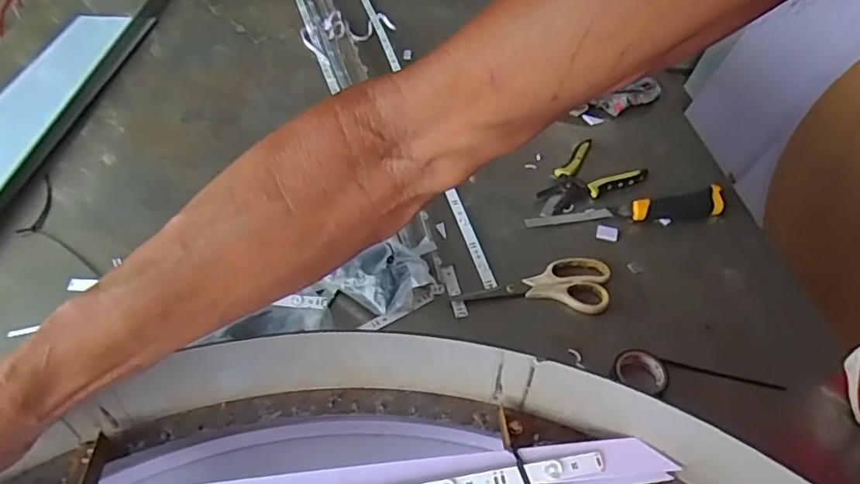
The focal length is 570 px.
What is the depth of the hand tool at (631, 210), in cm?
74.1
